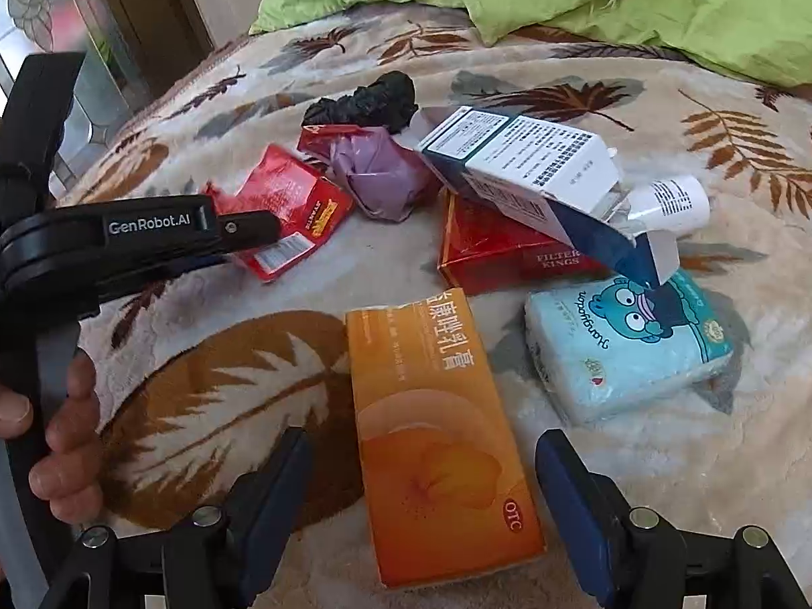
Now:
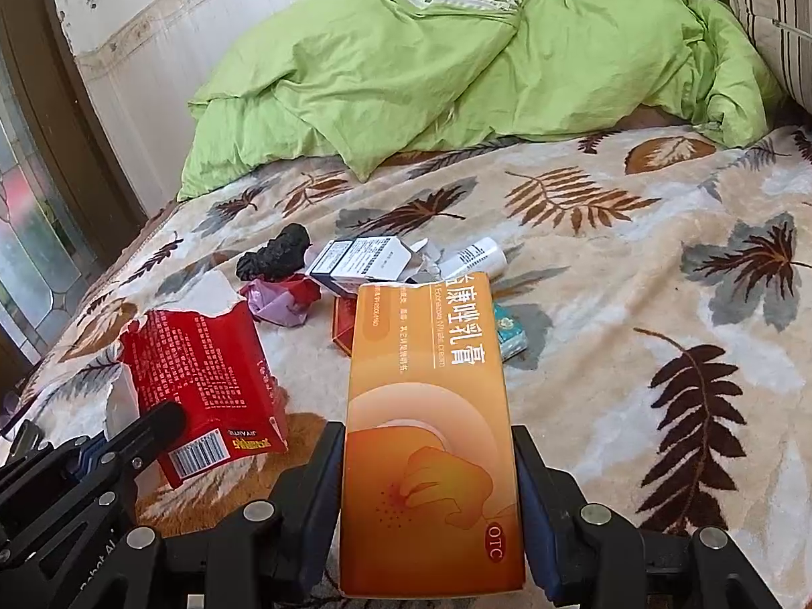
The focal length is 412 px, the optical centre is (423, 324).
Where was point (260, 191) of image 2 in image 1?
[353, 32]
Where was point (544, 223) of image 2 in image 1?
[738, 179]
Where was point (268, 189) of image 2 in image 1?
[363, 32]
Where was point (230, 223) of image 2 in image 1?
[307, 63]
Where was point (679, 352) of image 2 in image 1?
out of view
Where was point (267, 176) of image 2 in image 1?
[364, 17]
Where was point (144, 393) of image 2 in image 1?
moved
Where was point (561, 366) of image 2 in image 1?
[766, 424]
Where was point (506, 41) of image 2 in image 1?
out of view
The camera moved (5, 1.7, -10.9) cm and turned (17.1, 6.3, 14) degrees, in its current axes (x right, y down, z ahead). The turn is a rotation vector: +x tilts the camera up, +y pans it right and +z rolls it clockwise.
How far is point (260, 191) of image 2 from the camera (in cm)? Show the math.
Match in image 1: (353, 32)
Lens distortion: too large to triangulate
Depth ≈ 61.2 cm
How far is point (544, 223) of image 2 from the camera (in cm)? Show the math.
Match in image 1: (738, 179)
Lens distortion: too large to triangulate
Depth ≈ 35.5 cm
